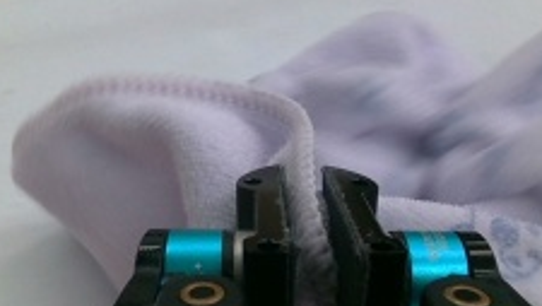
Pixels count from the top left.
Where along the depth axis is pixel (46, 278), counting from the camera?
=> 0.151 meters
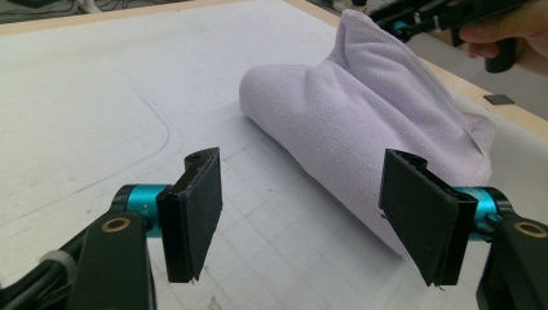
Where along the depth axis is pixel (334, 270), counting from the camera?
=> 0.171 meters
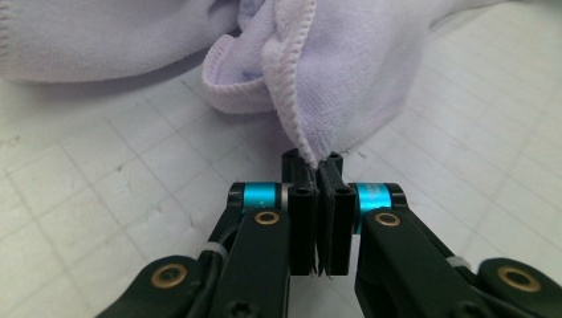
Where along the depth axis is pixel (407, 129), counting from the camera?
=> 0.145 meters
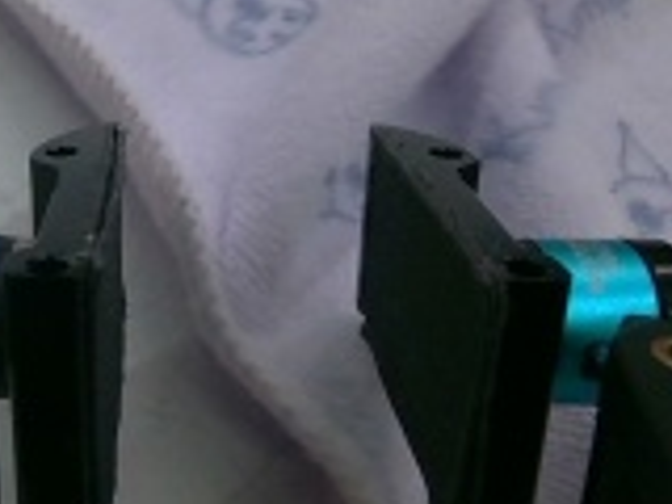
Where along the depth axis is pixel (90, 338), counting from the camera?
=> 0.070 meters
